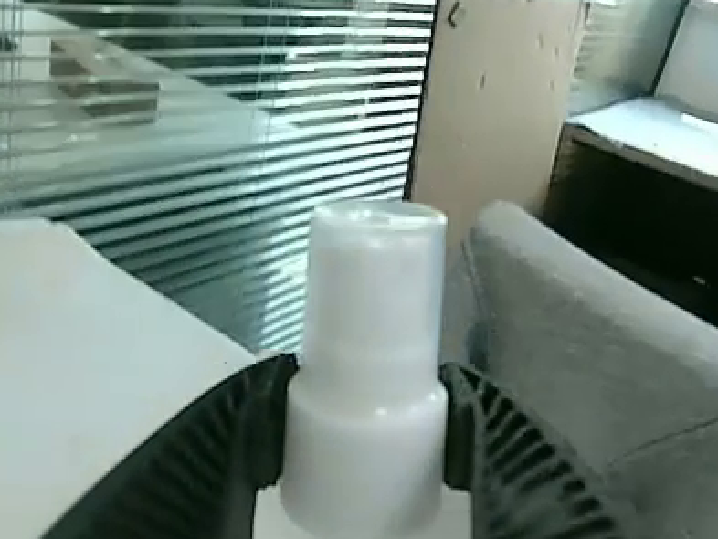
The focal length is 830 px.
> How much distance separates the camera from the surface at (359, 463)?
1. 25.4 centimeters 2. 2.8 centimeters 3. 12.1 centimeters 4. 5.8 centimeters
3. 12.1 centimeters
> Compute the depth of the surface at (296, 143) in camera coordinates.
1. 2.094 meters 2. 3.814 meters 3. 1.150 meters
3. 1.150 meters
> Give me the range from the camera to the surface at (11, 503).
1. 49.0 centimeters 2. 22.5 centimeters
1. 49.0 centimeters
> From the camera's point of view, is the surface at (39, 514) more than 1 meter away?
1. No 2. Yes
1. No
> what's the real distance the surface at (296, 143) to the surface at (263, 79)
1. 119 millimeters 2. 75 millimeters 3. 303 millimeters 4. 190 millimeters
1. 119 millimeters
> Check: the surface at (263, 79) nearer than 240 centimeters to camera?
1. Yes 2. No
1. Yes
